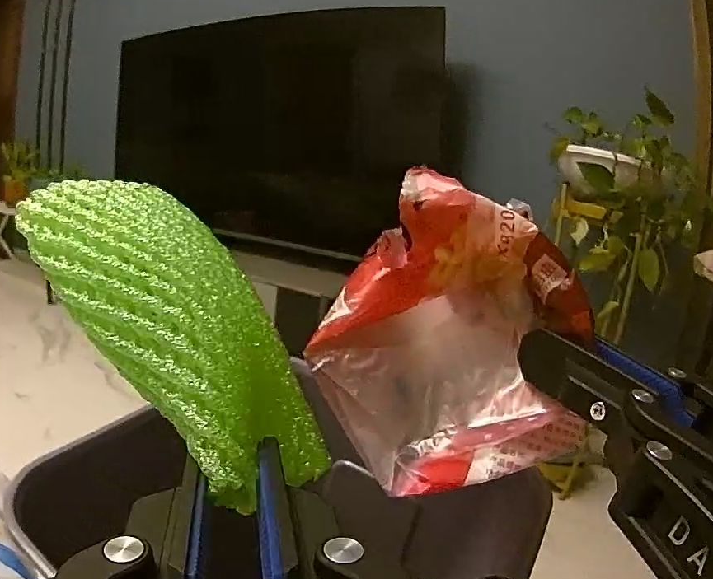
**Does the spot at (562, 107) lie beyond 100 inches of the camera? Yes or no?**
No.

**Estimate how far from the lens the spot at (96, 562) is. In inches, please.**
2.4 inches.

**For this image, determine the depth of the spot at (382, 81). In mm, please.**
1420 millimetres.

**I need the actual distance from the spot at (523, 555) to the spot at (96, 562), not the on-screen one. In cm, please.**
22.8 centimetres.

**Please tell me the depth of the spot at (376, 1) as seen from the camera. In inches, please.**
60.1 inches.

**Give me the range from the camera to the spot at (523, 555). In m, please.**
0.225 metres.

